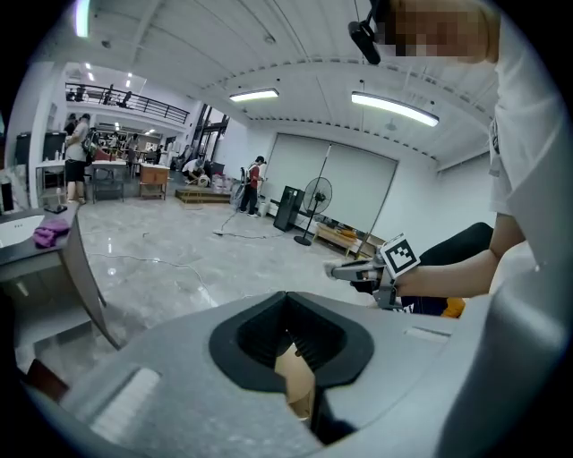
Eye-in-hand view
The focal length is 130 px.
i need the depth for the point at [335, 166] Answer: About 3.44 metres.
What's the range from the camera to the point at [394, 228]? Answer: About 2.83 metres.
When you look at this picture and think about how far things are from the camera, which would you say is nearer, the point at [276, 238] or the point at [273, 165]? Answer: The point at [276, 238].
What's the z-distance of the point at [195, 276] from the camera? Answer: About 1.17 metres.
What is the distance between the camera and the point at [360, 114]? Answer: About 2.12 metres.
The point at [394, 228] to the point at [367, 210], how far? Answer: About 0.82 metres.
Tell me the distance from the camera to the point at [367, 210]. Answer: About 3.22 metres.
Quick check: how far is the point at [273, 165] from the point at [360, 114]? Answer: About 2.88 metres.
